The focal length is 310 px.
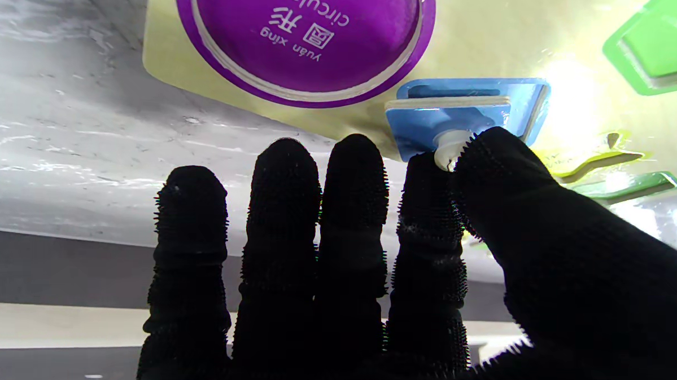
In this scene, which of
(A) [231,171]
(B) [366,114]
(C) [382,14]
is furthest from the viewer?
(A) [231,171]

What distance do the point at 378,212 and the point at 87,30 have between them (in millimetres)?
85

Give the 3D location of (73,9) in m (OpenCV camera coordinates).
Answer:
(-0.056, -0.038, 0.064)

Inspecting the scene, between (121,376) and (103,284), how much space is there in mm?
97

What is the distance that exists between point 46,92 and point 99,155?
4.6 centimetres

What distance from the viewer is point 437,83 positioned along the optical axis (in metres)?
0.079

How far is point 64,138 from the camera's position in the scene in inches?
4.57

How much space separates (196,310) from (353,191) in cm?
6.1

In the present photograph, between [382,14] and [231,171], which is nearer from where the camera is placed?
[382,14]

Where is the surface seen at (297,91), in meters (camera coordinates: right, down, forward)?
(-0.011, -0.026, 0.083)

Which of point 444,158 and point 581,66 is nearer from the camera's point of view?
point 581,66

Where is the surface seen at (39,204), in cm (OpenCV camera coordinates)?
(-19.8, 0.9, 19.9)

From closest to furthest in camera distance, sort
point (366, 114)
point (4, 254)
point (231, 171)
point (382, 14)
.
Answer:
point (382, 14), point (366, 114), point (231, 171), point (4, 254)

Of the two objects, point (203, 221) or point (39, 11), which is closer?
point (39, 11)

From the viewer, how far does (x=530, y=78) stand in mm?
77

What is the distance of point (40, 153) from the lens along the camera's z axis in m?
0.128

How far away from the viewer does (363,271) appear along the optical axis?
0.092 metres

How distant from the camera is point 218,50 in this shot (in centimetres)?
6.8

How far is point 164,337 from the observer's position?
0.089 metres

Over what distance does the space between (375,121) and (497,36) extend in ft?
0.128

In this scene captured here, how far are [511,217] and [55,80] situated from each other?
0.402 ft

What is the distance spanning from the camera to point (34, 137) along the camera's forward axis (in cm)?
11.5

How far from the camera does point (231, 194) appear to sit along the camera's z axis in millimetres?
177
